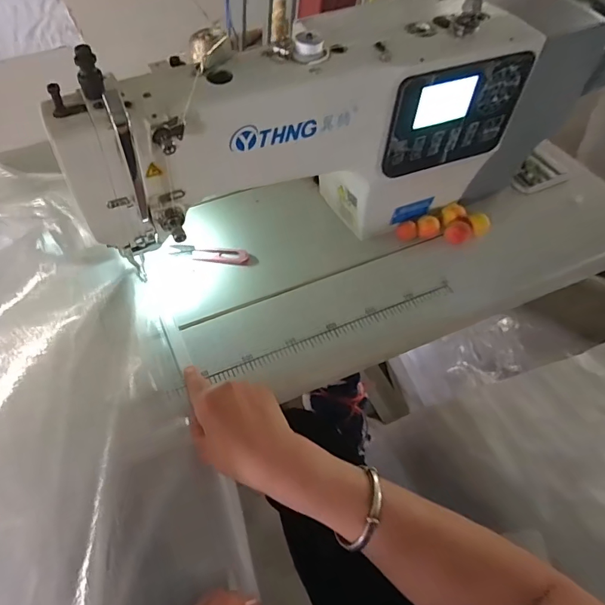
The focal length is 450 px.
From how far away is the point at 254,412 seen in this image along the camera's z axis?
38.5cm

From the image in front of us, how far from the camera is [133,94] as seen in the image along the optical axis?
13.73 inches

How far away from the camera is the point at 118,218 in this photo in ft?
1.270

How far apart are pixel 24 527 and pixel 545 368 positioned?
0.865 m

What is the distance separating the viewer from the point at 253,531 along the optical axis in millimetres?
662

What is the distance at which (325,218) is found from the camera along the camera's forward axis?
613mm

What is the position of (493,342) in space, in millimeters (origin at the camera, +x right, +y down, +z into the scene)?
(385, 83, 1020)

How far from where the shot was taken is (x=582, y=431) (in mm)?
794

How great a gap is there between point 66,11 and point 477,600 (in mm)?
2889

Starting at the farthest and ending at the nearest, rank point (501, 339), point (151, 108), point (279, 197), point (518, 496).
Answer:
point (501, 339), point (518, 496), point (279, 197), point (151, 108)

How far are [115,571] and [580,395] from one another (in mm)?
803

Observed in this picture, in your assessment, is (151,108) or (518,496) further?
(518,496)

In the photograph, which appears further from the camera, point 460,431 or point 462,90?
point 460,431

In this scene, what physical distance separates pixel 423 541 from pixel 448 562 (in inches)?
0.81

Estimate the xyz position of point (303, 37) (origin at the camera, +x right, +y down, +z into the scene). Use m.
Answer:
(-0.003, -0.227, 0.386)

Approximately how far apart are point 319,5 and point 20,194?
0.832 meters

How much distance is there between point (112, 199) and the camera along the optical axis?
1.203ft

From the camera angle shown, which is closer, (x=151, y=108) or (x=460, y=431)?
(x=151, y=108)

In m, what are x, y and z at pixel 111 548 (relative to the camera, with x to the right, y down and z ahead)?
(-0.156, 0.200, 0.342)

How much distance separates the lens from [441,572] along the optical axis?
365mm

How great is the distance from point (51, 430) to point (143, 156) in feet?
0.815

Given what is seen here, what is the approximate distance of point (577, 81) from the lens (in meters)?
0.540

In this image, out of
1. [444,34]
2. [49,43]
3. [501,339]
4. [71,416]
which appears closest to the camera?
[71,416]
